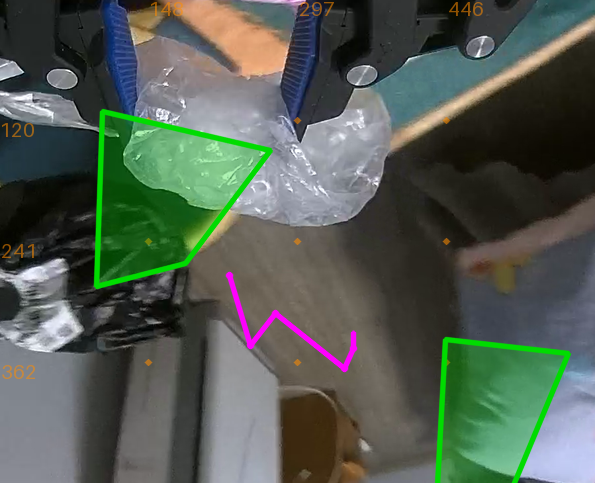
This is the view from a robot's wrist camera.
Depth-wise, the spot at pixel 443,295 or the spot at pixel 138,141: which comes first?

the spot at pixel 138,141

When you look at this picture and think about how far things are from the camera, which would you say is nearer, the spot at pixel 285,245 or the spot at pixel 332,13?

the spot at pixel 332,13

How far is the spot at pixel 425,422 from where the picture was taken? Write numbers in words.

one thousand eight hundred fifteen millimetres

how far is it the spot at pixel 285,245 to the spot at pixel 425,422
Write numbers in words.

one thousand five hundred eleven millimetres

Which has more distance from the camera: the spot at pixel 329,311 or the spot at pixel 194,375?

the spot at pixel 329,311

